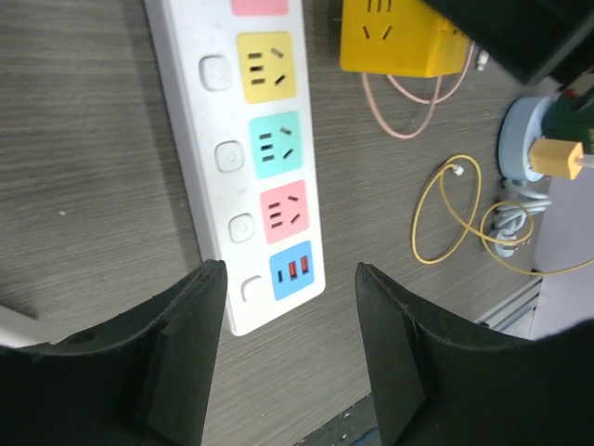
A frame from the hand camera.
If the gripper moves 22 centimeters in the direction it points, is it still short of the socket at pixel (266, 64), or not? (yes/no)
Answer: no
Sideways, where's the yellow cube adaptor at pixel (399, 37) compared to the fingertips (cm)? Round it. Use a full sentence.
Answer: Relative to the jaws, the side-to-side position of the yellow cube adaptor at pixel (399, 37) is 6 centimeters to the right.
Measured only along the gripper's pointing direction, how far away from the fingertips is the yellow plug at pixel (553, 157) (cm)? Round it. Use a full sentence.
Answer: Projected onto the approach axis, the distance from the fingertips to the yellow plug at pixel (553, 157) comes to 23 centimeters.
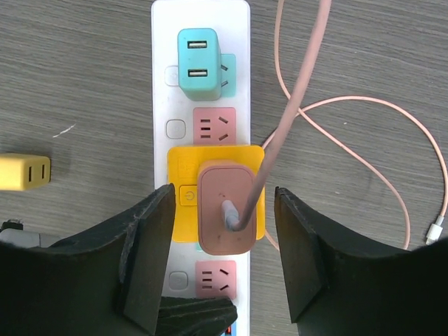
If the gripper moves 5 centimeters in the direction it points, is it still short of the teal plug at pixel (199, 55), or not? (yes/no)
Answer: yes
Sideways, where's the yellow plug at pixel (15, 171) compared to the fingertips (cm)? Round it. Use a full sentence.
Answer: Relative to the jaws, the side-to-side position of the yellow plug at pixel (15, 171) is 16 centimeters to the left.
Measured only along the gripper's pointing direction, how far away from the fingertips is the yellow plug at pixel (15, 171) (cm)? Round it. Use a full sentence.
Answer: Projected onto the approach axis, the distance from the fingertips to the yellow plug at pixel (15, 171) comes to 5 centimeters.
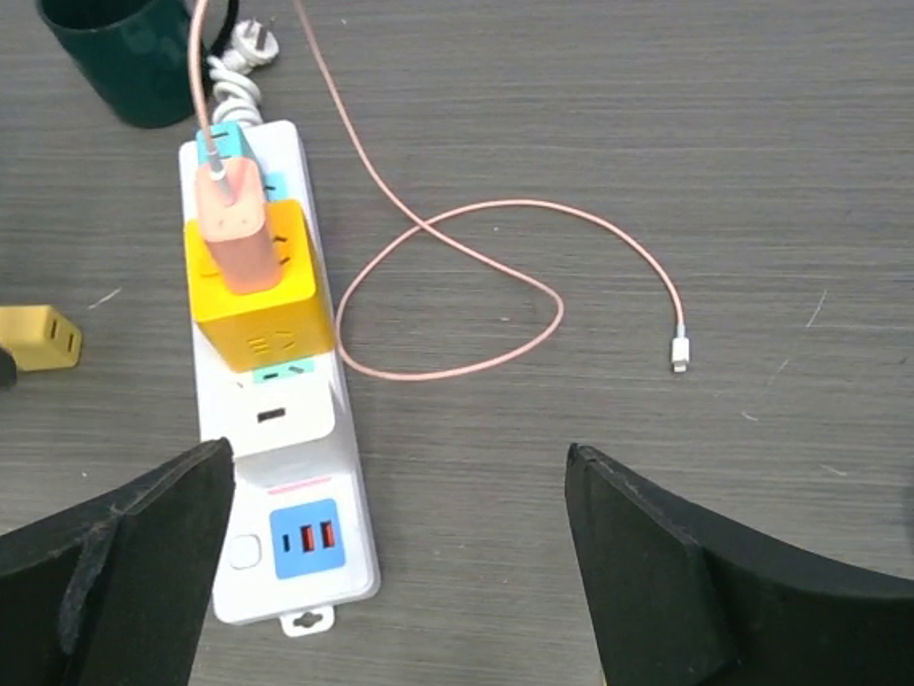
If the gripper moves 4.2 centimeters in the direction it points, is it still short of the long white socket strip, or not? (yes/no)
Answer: yes
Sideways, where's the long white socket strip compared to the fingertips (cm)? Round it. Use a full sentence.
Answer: Relative to the jaws, the side-to-side position of the long white socket strip is 5 centimeters to the left.
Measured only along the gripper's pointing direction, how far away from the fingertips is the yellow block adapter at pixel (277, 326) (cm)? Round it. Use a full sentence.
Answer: Projected onto the approach axis, the distance from the fingertips to the yellow block adapter at pixel (277, 326) comes to 14 centimeters.
